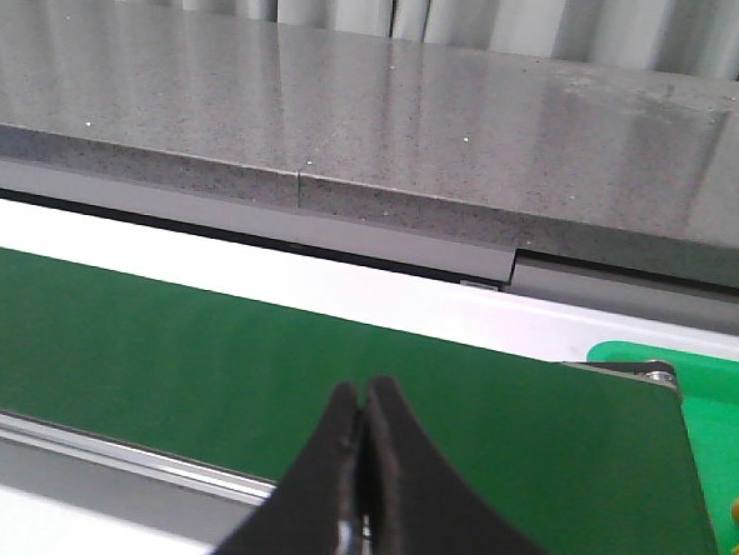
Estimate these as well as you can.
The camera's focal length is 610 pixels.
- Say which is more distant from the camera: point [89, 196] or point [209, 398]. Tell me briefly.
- Ranking point [89, 196] and point [209, 398] by depth, the farther comes out as point [89, 196].
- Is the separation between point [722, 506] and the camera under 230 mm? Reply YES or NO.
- NO.
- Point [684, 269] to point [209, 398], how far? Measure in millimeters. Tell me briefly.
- The 3D distance between point [684, 269] and point [209, 398] comes to 430 mm.
